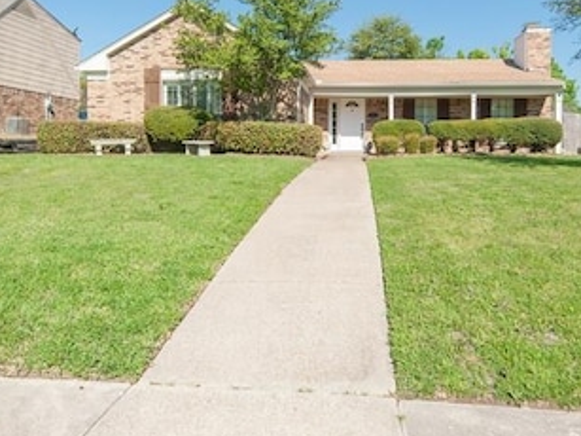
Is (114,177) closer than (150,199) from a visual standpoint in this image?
No

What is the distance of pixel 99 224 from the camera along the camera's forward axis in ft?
20.5

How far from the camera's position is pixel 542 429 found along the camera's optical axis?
8.53 feet

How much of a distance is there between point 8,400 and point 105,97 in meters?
16.5

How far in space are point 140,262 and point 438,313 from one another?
2.92 metres

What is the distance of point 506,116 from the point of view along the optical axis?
18.8 metres

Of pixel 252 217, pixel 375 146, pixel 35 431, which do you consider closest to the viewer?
pixel 35 431

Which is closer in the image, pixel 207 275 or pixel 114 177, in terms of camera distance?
pixel 207 275

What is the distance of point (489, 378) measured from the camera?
3.05m

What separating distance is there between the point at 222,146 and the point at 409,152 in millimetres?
6858

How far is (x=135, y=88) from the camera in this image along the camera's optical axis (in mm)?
17525

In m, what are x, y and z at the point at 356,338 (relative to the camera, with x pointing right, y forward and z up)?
(0.52, 3.60, -0.87)

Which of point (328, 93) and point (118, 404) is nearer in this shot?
point (118, 404)

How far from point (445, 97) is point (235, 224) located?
15631 mm

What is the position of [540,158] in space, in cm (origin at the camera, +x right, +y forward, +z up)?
(801, 1394, 191)

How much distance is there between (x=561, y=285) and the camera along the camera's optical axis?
4028 millimetres

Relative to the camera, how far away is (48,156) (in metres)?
14.8

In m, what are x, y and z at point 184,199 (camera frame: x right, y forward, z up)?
(-1.59, 7.52, 0.33)

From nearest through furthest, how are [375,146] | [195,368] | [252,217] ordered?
[195,368] → [252,217] → [375,146]

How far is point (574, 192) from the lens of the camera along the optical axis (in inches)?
288

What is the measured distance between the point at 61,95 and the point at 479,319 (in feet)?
94.3

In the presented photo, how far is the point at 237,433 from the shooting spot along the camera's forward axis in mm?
2692

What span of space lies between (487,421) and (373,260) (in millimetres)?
2474
